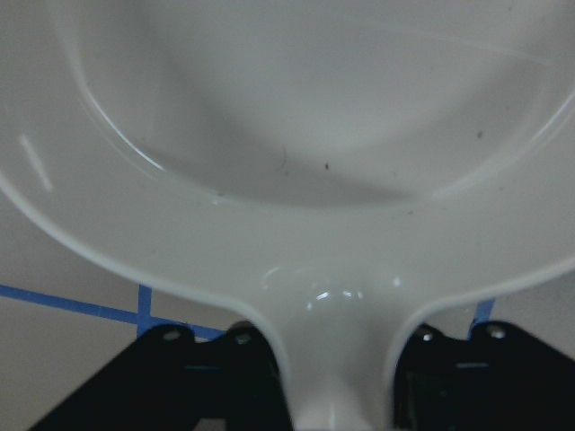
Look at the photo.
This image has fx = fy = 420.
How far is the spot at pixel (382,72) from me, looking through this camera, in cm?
16.0 centimetres.

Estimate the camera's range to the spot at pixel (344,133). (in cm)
16.8 centimetres.

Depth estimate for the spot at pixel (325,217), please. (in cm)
16.4 centimetres.

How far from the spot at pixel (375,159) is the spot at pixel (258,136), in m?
0.048 metres.

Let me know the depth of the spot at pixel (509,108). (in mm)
162 millimetres.

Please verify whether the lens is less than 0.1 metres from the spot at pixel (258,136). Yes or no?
No.

